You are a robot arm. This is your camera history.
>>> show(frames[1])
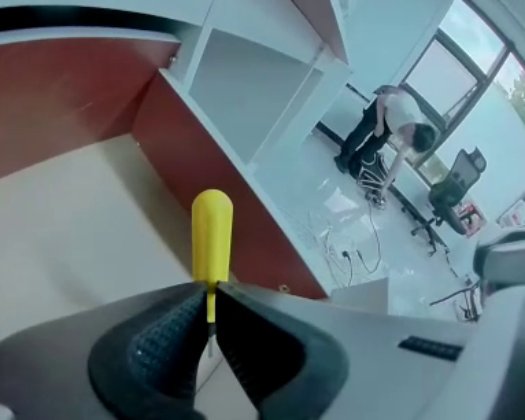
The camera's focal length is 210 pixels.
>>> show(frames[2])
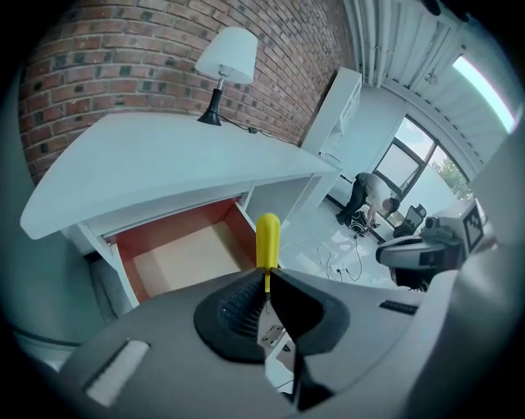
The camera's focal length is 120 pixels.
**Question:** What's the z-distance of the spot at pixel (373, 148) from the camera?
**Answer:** Approximately 1773 mm.

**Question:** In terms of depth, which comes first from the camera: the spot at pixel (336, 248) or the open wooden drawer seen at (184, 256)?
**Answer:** The open wooden drawer seen at (184, 256) is in front.

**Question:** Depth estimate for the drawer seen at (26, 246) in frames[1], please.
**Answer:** Depth: 99 mm.

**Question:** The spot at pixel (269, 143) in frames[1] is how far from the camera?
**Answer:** Close to 1035 mm.

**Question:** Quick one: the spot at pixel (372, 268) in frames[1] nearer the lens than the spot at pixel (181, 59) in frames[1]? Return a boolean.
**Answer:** false

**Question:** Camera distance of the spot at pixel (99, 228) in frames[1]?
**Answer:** About 152 mm.

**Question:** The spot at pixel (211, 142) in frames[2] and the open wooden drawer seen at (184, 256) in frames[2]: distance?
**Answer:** Somewhere around 279 mm.

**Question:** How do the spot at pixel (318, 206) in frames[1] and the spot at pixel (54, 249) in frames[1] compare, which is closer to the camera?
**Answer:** It looks like the spot at pixel (54, 249) in frames[1] is nearer.

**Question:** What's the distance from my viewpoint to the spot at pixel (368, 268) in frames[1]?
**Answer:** Roughly 1350 mm.

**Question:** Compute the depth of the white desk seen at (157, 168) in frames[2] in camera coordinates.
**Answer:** I'd estimate 102 mm.

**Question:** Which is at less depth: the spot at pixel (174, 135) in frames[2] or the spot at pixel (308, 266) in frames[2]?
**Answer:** The spot at pixel (174, 135) in frames[2] is nearer.

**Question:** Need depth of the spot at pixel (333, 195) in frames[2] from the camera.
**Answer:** About 2541 mm from the camera.

